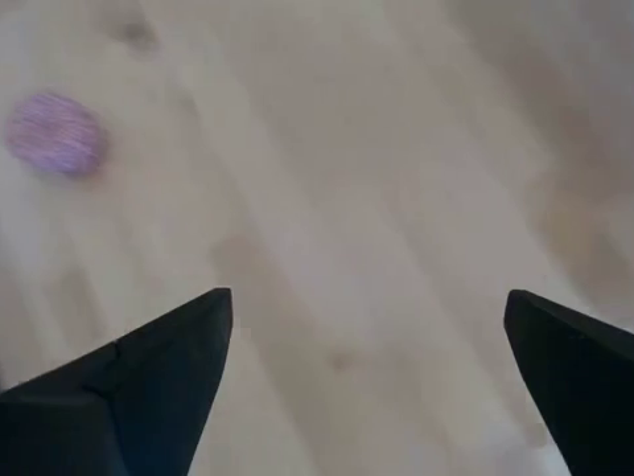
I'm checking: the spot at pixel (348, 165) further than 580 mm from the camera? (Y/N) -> N.
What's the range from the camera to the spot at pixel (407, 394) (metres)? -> 0.311 m.
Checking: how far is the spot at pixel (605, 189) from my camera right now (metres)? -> 0.328 m.
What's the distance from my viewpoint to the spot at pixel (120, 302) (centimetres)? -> 34.3 cm.
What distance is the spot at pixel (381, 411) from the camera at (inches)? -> 12.2 in.
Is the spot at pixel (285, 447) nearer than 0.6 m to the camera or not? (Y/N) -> Y.
